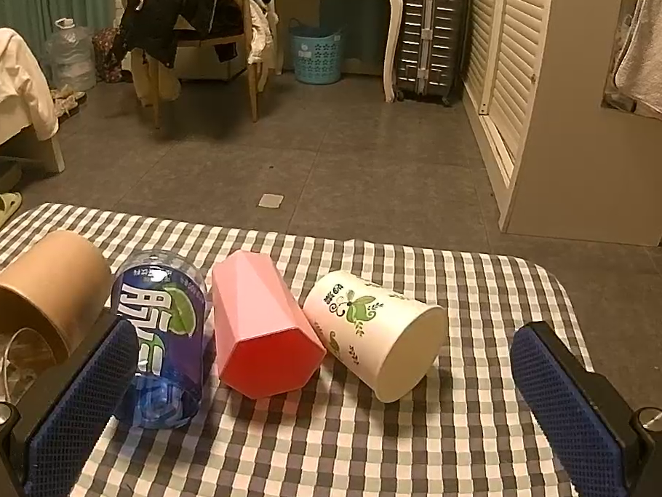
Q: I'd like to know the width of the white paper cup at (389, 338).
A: 2.2 inches
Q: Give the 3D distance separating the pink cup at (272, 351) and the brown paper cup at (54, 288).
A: 5.8 inches
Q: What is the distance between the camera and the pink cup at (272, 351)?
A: 9.9 inches
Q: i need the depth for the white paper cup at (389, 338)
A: 9.7 inches
